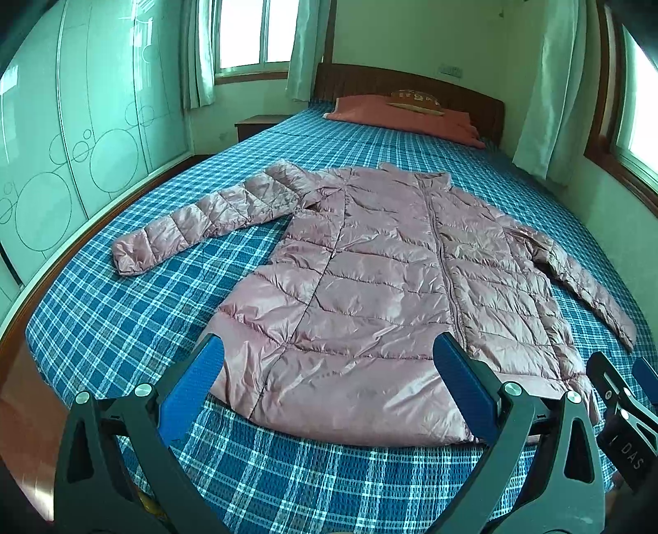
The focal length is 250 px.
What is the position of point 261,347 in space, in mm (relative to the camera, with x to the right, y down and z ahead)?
(-66, 77, 229)

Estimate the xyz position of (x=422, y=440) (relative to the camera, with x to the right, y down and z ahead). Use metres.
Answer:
(0.078, 0.147, 0.167)

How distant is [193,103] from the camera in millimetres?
1701

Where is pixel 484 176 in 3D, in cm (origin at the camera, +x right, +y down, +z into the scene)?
(59.9, -35.5, 81.2)

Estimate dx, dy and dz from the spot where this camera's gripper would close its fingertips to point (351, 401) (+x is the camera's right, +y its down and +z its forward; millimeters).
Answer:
(18, 79, 62)

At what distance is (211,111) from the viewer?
1.871 m

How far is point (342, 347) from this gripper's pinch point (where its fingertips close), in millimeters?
119

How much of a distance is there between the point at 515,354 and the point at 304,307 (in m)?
0.260

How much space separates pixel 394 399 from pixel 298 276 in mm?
185

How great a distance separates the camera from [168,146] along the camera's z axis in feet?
6.019

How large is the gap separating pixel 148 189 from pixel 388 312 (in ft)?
7.506

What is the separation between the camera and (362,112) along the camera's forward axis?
1.314m

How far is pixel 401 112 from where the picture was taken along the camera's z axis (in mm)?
1269

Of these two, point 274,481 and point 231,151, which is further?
point 231,151

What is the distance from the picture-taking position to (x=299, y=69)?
1.390m

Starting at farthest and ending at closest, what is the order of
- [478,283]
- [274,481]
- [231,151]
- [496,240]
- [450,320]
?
[231,151] > [496,240] > [478,283] > [450,320] > [274,481]

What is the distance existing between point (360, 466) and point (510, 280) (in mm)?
341

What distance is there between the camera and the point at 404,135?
117.1 cm

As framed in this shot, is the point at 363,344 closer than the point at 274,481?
No

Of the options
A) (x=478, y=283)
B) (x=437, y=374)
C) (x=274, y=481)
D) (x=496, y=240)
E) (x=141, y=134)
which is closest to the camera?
(x=274, y=481)

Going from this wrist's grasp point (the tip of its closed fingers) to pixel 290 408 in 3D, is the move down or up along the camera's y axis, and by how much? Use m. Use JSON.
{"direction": "down", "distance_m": 0.084}

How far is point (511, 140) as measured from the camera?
4.317ft

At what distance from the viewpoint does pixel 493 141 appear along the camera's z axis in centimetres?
146.5

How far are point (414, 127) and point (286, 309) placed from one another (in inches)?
54.94

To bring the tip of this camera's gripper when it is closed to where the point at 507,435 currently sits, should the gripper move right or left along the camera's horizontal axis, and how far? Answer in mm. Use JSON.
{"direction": "right", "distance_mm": 48}

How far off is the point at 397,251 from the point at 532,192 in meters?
0.935

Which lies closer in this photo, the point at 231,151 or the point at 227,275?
the point at 227,275
